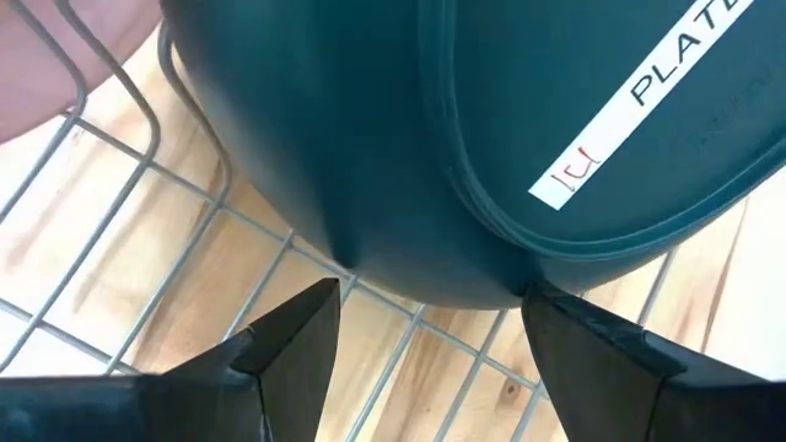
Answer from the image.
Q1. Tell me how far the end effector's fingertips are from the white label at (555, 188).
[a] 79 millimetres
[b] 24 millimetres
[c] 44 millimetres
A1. [c] 44 millimetres

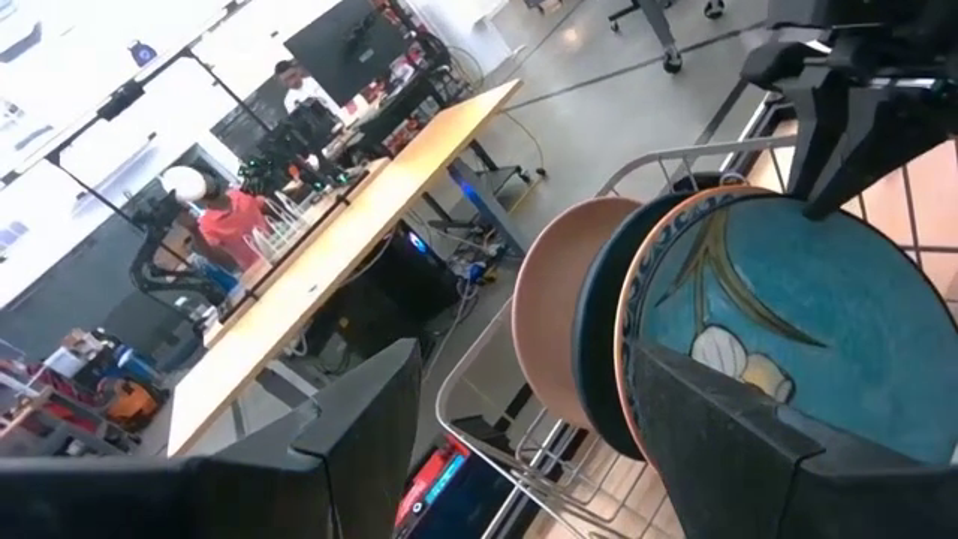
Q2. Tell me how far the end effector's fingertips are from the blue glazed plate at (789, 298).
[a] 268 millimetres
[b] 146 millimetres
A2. [a] 268 millimetres

